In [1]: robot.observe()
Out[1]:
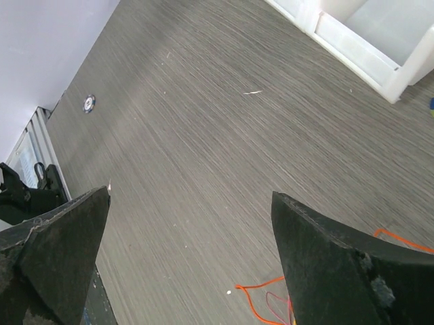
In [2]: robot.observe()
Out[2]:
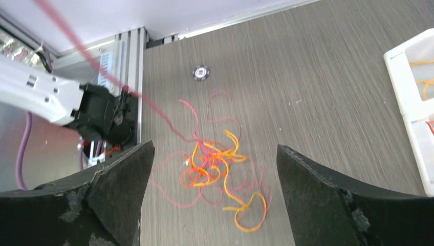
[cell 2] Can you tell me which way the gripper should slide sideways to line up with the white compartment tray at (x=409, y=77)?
right
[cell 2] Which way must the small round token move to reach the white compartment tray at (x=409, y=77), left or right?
right
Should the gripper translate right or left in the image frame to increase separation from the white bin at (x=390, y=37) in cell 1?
left
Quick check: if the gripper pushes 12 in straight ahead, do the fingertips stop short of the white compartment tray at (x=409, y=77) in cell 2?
nope
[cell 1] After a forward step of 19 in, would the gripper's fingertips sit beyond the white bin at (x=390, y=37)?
yep
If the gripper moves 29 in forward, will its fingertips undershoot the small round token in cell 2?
nope
